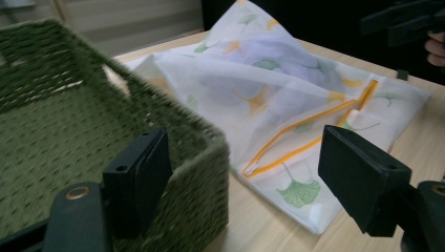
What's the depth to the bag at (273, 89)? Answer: 31.8 centimeters
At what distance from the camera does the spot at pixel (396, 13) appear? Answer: 31.9 centimeters
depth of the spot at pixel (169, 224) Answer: 15.0 centimeters
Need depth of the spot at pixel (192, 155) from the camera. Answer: 19.3 centimeters
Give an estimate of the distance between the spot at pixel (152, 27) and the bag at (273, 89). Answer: 144.6 centimeters
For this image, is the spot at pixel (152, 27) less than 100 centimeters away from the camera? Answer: nope
